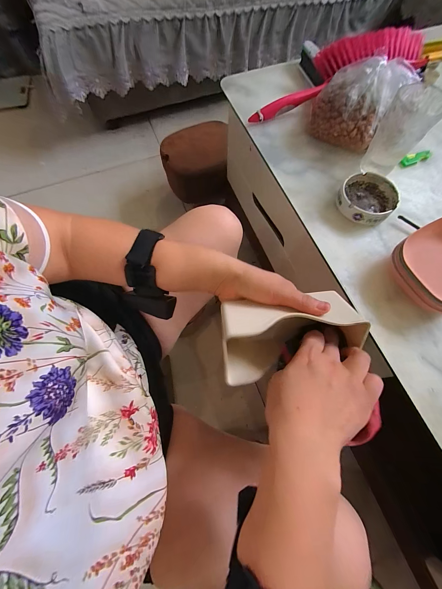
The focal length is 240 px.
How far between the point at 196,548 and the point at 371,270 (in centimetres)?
45.2

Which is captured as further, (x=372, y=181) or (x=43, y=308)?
(x=372, y=181)

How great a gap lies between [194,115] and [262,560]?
1572 mm

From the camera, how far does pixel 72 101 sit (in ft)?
2.952

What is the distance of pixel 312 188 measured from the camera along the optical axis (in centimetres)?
47.9

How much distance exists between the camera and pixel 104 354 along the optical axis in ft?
0.799

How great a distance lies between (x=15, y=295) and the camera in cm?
18.7

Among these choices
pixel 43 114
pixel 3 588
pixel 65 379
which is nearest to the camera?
pixel 3 588

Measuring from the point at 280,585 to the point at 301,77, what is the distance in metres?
0.891

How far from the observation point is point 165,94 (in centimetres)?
105.0

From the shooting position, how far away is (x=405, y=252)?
14.59 inches

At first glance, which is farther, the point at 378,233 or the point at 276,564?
the point at 378,233

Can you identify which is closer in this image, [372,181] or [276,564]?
[276,564]

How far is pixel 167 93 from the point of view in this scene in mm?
1041

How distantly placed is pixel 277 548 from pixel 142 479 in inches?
5.17

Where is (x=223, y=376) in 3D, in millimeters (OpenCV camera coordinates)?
(8, 257, 751)

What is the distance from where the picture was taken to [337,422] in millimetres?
198

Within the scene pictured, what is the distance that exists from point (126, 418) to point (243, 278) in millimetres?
188

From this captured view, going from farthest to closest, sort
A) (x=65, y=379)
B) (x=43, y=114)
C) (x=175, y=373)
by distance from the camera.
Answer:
(x=43, y=114) → (x=175, y=373) → (x=65, y=379)

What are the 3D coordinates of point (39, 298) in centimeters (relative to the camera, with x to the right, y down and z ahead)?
(-15.3, 0.3, 20.2)

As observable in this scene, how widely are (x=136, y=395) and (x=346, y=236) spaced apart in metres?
0.431

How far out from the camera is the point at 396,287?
40.3cm

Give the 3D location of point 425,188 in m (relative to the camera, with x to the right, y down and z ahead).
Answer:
(0.403, -0.209, 0.470)
